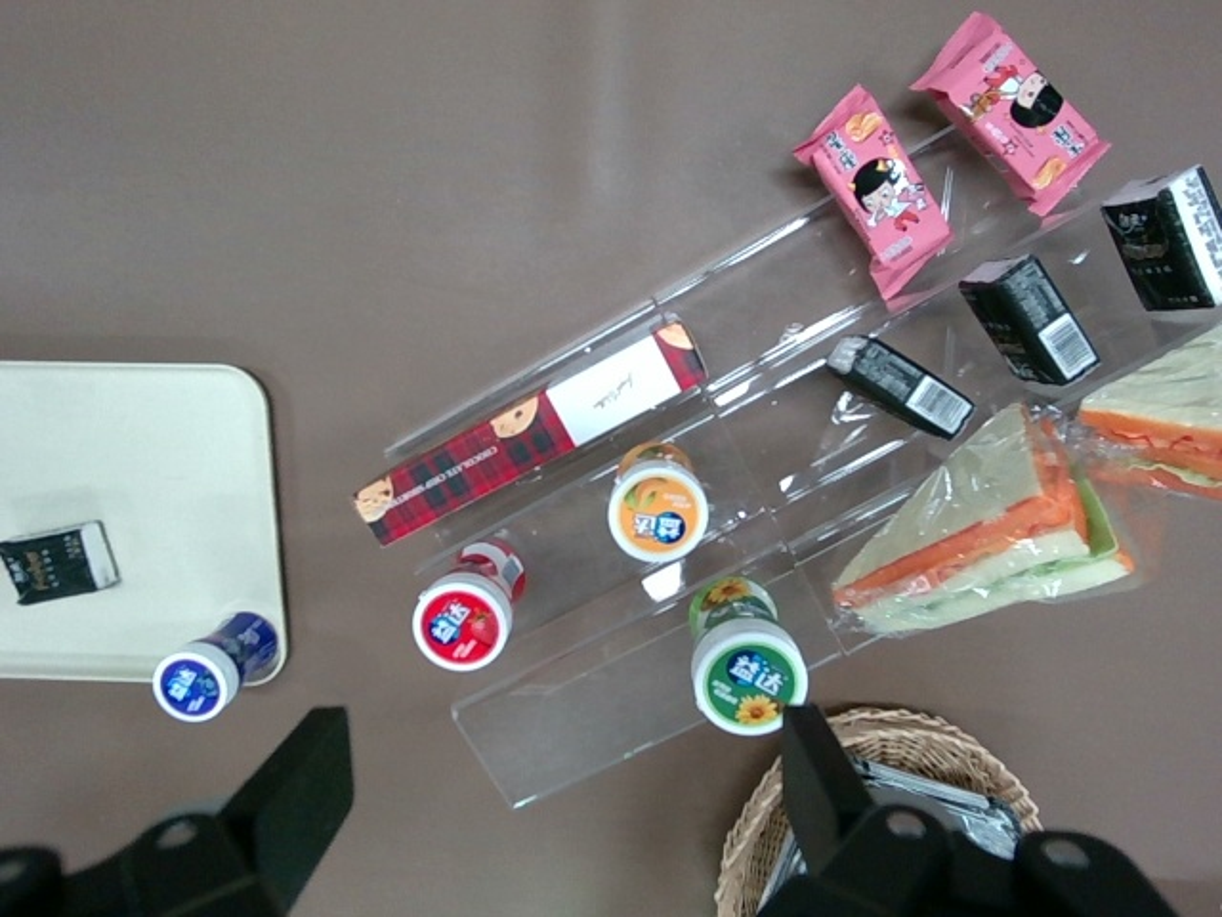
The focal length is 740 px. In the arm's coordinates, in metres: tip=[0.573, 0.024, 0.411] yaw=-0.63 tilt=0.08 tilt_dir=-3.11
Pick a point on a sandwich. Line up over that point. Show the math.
Sandwich: at (984, 526)
Spot straight below the gripper: (631, 476)
Error right in the picture: about 0.165 m
Error up in the picture: about -0.013 m
Picture right, in the arm's axes = (cos(yaw), sin(yaw)) = (cos(-0.63), sin(-0.63)) = (0.808, -0.589)
Picture up, in the arm's axes = (-sin(yaw), cos(yaw)) = (0.589, 0.808)
Move = error right * picture right + error up * picture up = 0.165 * (0.808, -0.589) + (-0.013) * (0.589, 0.808) = (0.126, -0.108) m
Goal = tip + move = (0.573, 0.024) + (0.126, -0.108) = (0.699, -0.084) m
Distance to move = sqrt(0.126^2 + (-0.108)^2) = 0.166 m
Lined up to begin with (within 0.02 m)? 0.166 >= 0.02, so no
